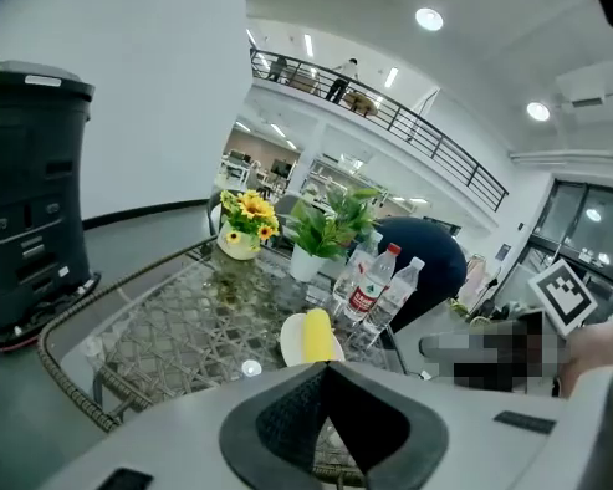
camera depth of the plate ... 1.0 ft
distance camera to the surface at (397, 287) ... 1.4 ft
